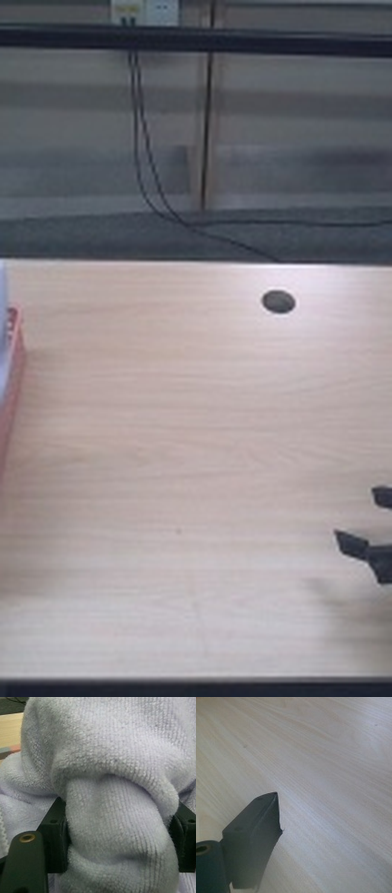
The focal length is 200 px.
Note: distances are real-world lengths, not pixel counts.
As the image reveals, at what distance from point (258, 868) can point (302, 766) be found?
0.145 meters

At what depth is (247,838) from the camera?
7.0cm

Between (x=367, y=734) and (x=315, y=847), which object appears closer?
(x=315, y=847)

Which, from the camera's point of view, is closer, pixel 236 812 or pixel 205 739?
pixel 236 812

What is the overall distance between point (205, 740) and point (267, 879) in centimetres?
21.4

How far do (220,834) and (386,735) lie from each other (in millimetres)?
196

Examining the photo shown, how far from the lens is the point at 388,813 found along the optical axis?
0.150 m

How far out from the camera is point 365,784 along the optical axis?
0.174 metres

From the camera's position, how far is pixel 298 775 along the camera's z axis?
20.1cm

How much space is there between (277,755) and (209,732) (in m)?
0.125

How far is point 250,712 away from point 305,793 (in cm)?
18.8

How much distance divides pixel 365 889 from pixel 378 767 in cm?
11.3

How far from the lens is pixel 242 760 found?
238mm

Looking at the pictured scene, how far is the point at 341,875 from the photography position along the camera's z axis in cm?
13.3

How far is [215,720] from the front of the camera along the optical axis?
31.3 cm

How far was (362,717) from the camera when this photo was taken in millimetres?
238

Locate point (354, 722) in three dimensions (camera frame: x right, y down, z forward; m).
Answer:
(0.075, -0.090, 0.235)

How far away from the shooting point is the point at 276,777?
8.17 inches

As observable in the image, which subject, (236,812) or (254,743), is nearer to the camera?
(236,812)

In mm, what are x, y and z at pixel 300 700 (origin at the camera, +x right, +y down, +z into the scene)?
(10, -144, 299)

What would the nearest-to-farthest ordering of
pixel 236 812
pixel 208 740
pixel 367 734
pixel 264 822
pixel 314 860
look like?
pixel 264 822
pixel 314 860
pixel 236 812
pixel 367 734
pixel 208 740

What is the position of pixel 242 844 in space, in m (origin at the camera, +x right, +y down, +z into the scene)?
(-0.017, 0.017, 0.071)

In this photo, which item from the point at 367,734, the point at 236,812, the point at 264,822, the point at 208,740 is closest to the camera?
the point at 264,822
